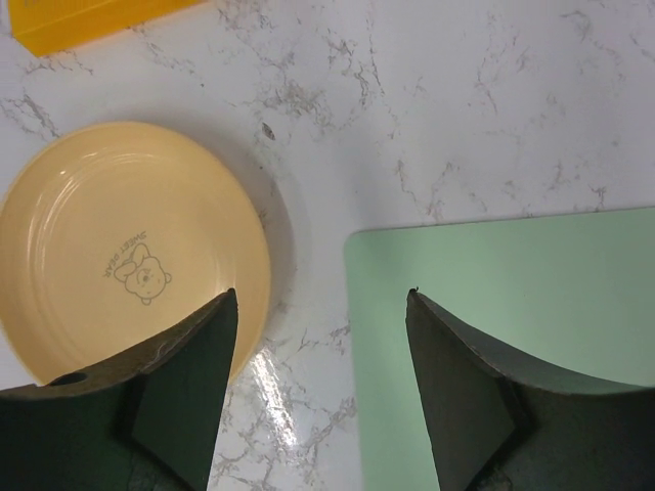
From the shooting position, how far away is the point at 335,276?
0.270 meters

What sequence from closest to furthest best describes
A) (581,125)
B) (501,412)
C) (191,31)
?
(501,412) → (581,125) → (191,31)

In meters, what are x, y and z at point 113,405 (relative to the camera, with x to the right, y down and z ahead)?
(-0.034, 0.025, 0.063)

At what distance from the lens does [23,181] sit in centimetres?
26.4

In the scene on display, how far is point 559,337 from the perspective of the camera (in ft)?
0.831

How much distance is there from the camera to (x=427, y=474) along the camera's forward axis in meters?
0.269

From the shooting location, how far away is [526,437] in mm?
61

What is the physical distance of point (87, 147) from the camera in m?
0.264

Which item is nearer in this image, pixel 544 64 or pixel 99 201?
pixel 544 64

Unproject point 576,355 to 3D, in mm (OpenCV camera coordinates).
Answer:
(160, 70, 252)

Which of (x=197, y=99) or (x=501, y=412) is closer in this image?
(x=501, y=412)

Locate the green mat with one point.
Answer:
[512, 339]

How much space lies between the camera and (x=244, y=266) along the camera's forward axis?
0.874ft

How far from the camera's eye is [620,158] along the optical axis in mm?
245

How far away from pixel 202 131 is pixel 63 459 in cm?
25.0

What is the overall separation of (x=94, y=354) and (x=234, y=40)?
24.3 centimetres

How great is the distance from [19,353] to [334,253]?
22.4cm

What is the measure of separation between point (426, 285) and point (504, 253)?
5.3 cm
